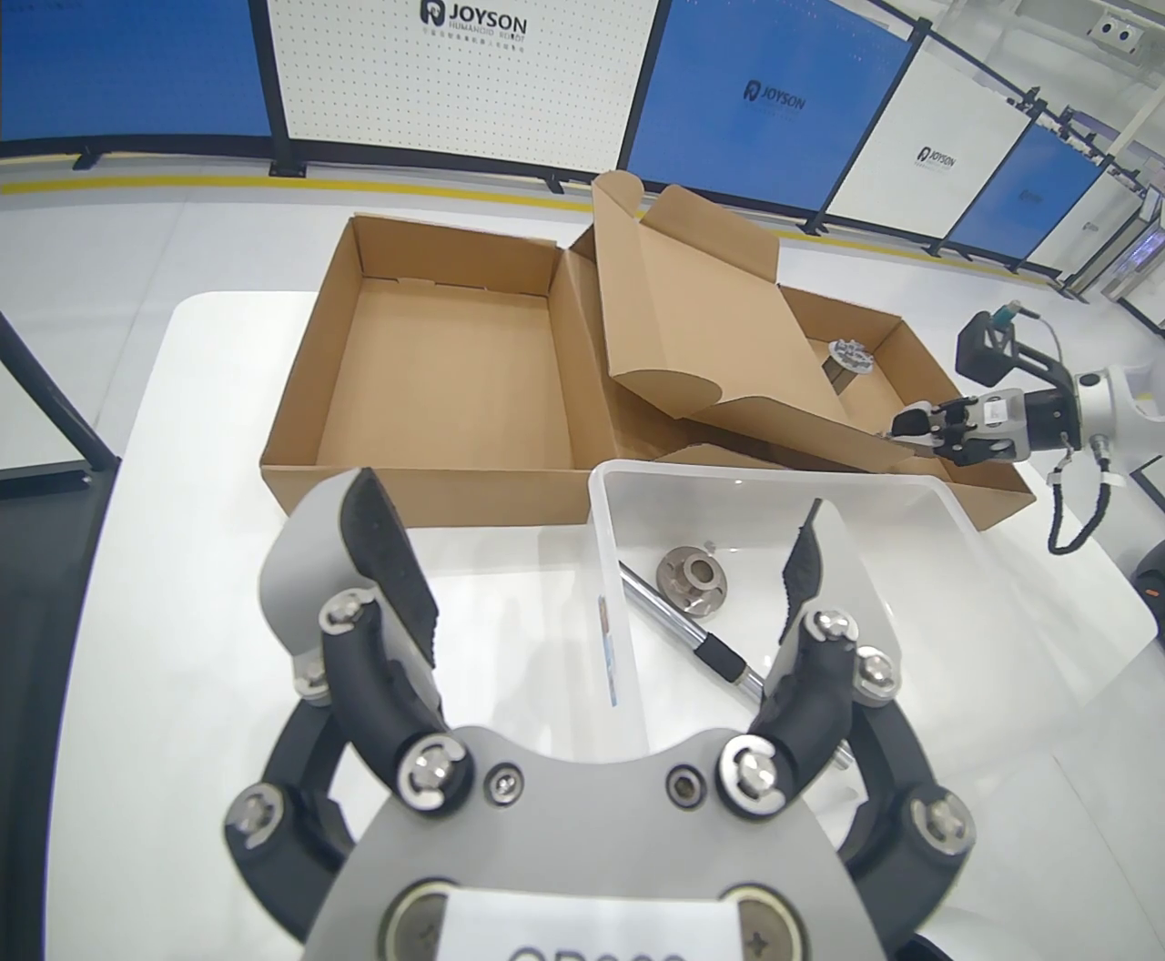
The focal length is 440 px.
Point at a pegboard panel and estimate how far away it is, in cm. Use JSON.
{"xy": [454, 83], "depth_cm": 157.1}
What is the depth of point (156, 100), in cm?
130.7
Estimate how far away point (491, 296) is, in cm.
50.8
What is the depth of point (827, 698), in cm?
7.1
